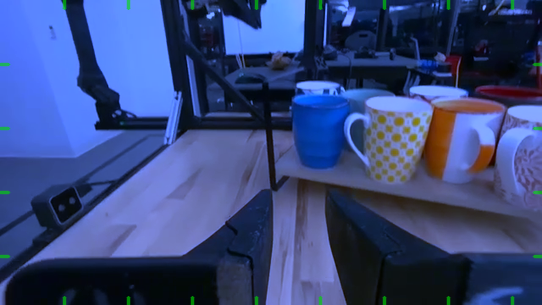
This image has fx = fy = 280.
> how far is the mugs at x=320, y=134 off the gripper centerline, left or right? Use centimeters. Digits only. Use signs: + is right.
5.2
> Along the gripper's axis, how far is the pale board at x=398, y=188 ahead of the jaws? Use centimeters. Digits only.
23.6
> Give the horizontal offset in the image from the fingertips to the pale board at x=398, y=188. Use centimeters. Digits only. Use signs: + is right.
15.4
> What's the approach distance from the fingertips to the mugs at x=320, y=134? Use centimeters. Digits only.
28.3
